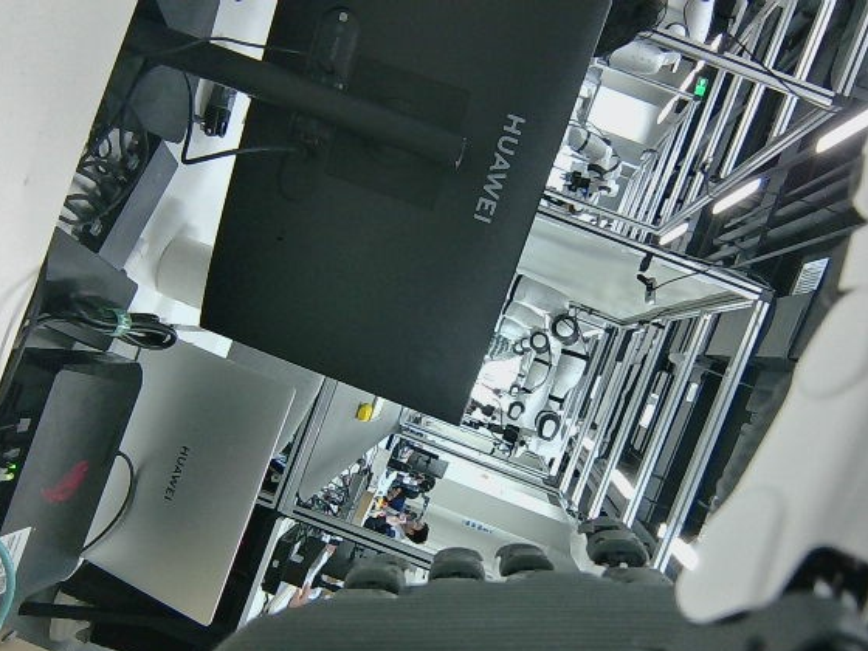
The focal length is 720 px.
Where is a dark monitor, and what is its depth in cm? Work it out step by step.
Position in the image: (365, 256)
Edge pixels: (250, 112), (533, 213)
Apparent span = sqrt((533 - 250)^2 + (213 - 112)^2) = 300 px
Physical span ≈ 31.3 cm
Distance = focal length * physical span / apparent span = 720 * 31.3 / 300 = 75.1 cm
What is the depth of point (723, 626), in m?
0.077
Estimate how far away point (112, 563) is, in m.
0.925
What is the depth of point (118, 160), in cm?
70.4
